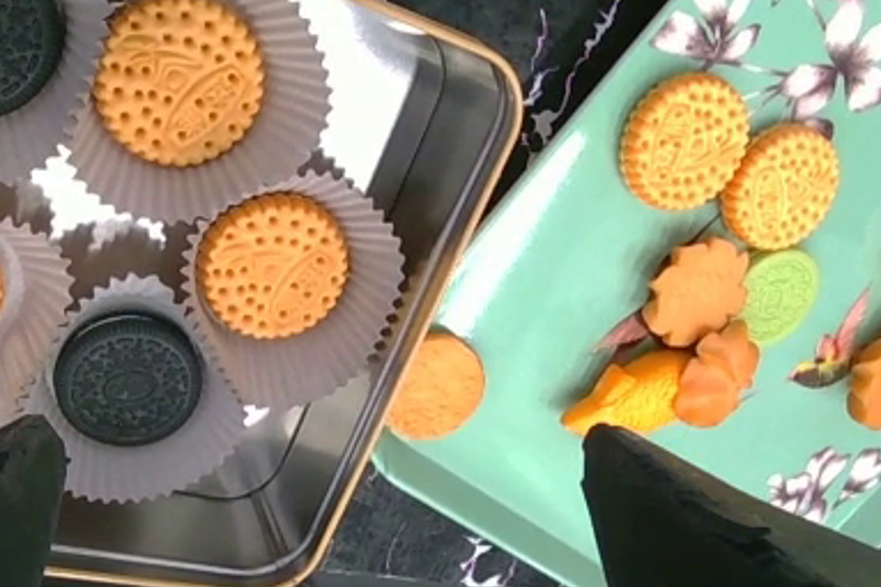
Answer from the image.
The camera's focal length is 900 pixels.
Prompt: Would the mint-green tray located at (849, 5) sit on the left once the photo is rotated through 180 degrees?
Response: Yes.

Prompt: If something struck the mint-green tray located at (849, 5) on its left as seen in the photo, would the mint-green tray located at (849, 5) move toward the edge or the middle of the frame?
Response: The edge.

